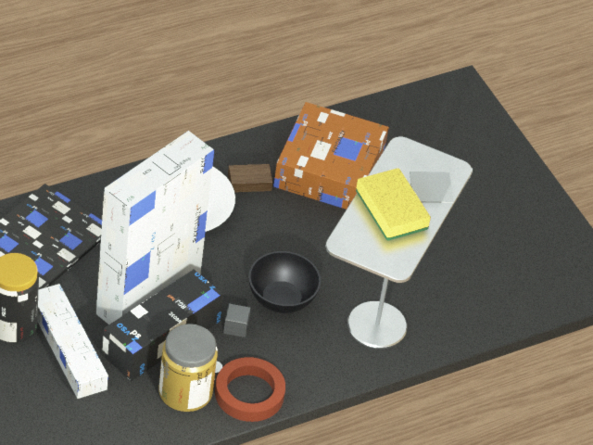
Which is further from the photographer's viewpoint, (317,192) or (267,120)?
(267,120)

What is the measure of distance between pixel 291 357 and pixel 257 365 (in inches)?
2.92

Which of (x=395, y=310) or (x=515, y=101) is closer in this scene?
(x=395, y=310)

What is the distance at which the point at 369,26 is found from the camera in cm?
578.4

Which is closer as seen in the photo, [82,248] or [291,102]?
[82,248]

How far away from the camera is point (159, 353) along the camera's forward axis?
12.884ft

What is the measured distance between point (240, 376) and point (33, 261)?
1.233 feet

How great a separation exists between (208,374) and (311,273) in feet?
1.04

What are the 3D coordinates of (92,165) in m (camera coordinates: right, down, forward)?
(-0.444, -0.124, 5.397)

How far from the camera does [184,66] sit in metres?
5.63

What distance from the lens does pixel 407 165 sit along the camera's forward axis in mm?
3887

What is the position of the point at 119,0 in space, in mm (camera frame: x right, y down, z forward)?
(-409, -514, 5757)

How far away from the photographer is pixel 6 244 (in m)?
4.07

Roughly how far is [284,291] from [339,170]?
0.822ft

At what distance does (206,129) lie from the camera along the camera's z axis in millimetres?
5506

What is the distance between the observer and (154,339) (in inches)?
152.98

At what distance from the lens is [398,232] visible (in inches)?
148.46

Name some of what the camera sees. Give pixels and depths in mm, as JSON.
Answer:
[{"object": "block", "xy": [236, 320], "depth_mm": 3973}, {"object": "book", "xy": [49, 233], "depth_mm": 4092}]
